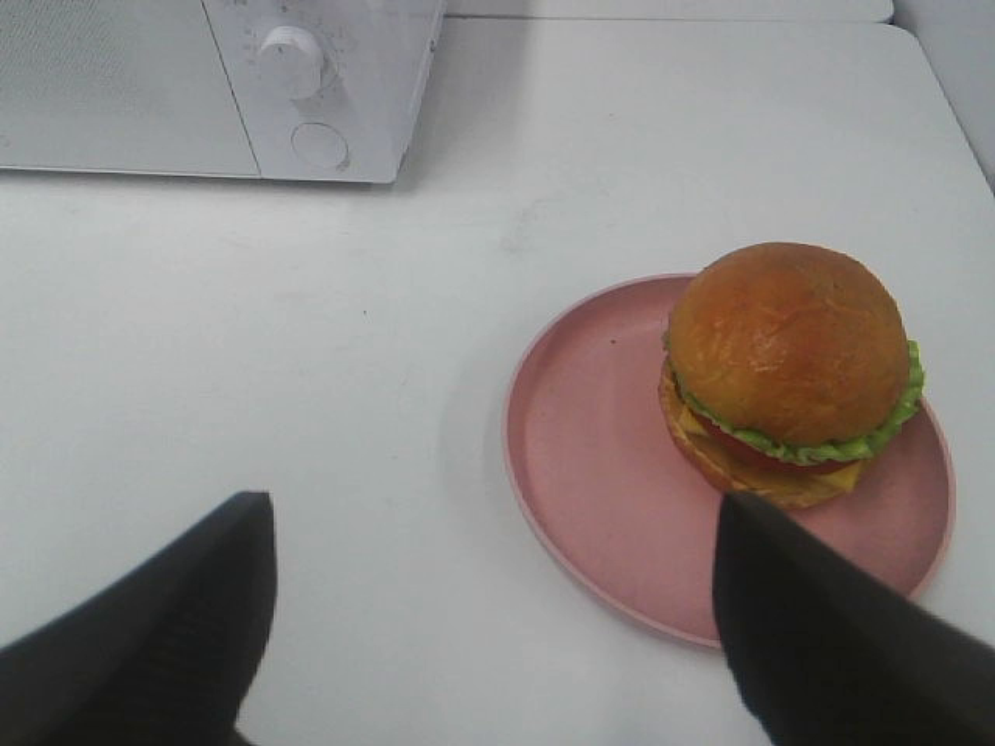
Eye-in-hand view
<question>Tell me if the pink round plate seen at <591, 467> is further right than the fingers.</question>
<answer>yep</answer>
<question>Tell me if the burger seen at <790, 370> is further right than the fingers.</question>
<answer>yep</answer>
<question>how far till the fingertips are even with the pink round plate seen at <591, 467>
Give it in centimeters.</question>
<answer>24.3 centimeters</answer>
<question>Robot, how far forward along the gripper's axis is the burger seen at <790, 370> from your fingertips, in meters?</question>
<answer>0.198 meters</answer>
